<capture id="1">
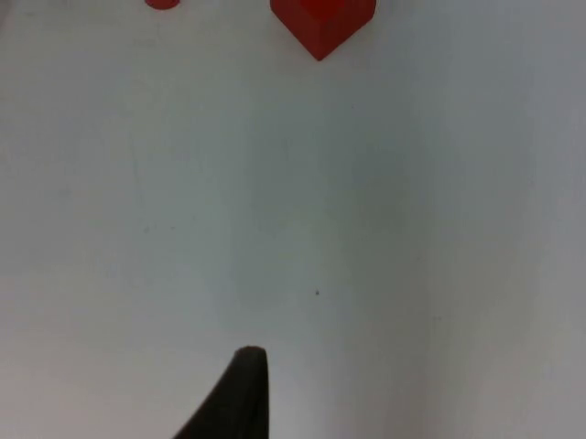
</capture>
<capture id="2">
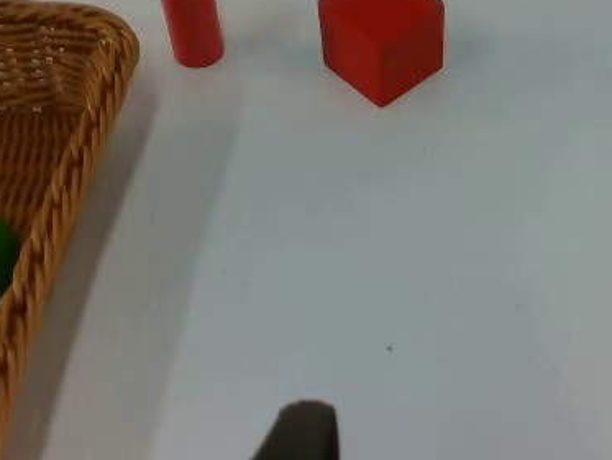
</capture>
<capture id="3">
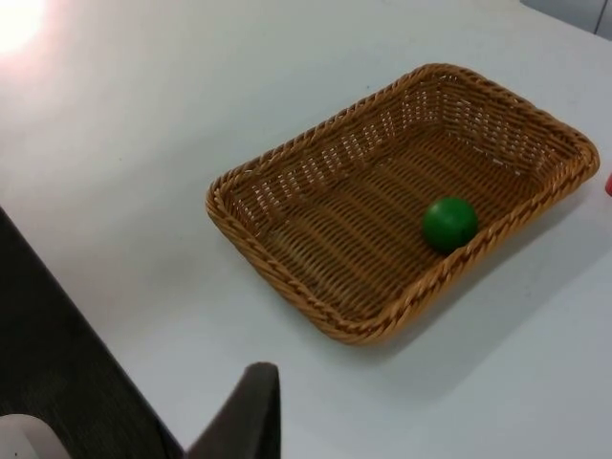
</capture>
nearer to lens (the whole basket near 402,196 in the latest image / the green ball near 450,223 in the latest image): green ball
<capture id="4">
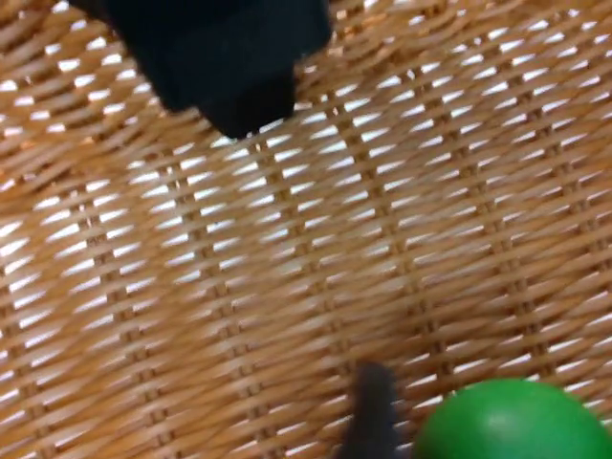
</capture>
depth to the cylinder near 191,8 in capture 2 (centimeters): 55
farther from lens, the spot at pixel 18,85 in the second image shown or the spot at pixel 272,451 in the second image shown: spot at pixel 18,85 in the second image shown
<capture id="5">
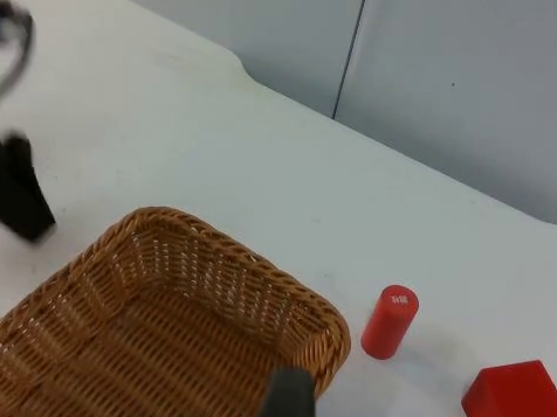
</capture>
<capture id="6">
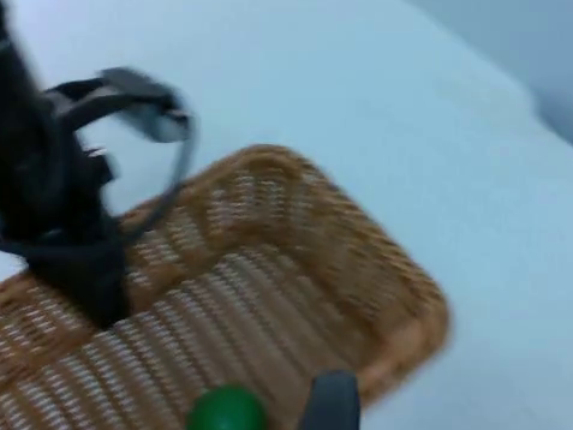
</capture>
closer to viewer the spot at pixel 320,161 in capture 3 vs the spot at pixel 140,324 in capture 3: spot at pixel 140,324 in capture 3
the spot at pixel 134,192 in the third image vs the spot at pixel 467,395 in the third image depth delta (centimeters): 15
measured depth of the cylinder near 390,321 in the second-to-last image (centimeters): 53
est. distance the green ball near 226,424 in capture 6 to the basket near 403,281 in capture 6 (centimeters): 15
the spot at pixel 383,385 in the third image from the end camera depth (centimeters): 11
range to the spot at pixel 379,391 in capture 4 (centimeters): 10
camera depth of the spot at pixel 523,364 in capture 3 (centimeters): 43
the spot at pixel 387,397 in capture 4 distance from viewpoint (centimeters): 10
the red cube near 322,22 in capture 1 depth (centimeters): 33
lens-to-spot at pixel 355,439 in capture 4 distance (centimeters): 9
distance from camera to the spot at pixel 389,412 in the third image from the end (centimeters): 10
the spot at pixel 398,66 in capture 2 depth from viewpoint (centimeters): 53
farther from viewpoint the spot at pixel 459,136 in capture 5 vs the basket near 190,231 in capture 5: spot at pixel 459,136 in capture 5
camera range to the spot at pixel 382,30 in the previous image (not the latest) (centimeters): 73
